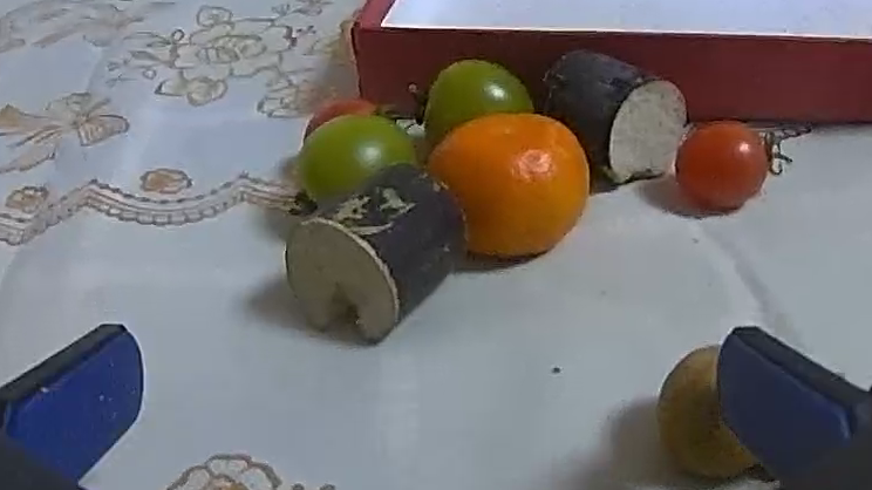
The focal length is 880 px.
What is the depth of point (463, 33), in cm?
30.0
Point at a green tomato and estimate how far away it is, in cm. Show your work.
Position in the image: (348, 148)
Endpoints: (299, 174), (399, 128)
Span in the image = sqrt((399 - 299)**2 + (174 - 128)**2) = 110 px
Real span ~ 3.2 cm
Depth = focal length * real span / span in the image = 880 * 3.2 / 110 = 25.6 cm
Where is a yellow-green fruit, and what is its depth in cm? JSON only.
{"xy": [700, 444], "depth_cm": 15.8}
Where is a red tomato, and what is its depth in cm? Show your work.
Position in the image: (720, 158)
Endpoints: (722, 121), (722, 210)
Span in the image = 210 - 121 = 89 px
Real span ~ 2.7 cm
Depth = focal length * real span / span in the image = 880 * 2.7 / 89 = 26.7 cm
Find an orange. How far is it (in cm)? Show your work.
Position in the image: (517, 175)
Endpoints: (484, 116), (550, 248)
Span in the image = sqrt((550 - 484)**2 + (248 - 116)**2) = 148 px
Real span ~ 4.1 cm
Depth = focal length * real span / span in the image = 880 * 4.1 / 148 = 24.4 cm
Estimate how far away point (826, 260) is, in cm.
22.4
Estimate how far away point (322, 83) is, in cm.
35.5
